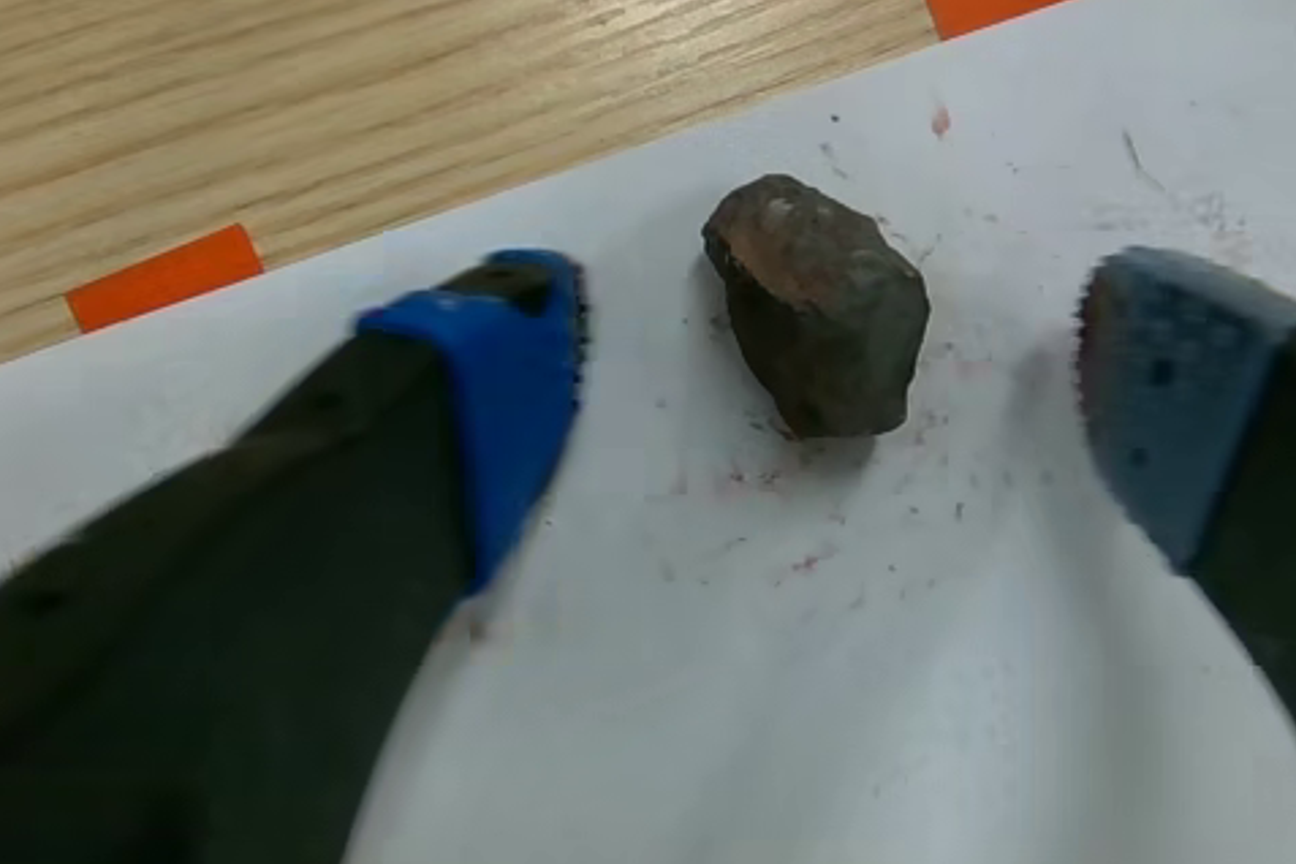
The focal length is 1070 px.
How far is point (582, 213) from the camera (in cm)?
12.1
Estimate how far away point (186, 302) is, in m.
0.115
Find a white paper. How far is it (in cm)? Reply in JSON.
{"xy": [813, 713], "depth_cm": 11.9}
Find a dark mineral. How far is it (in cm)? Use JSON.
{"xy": [819, 305], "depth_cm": 10.1}
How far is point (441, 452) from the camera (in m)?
0.101
